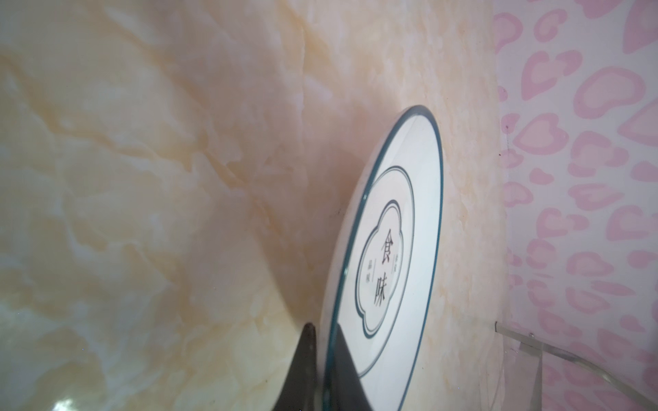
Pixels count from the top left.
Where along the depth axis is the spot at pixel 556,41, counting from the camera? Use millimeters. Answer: 379 millimeters
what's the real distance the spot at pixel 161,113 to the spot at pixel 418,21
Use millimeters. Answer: 258 millimeters
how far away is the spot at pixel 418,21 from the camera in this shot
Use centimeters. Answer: 23.5 centimeters
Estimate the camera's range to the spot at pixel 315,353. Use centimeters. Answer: 7.5 centimeters
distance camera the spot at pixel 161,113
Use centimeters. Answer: 9.7 centimeters
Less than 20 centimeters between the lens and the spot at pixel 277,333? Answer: yes
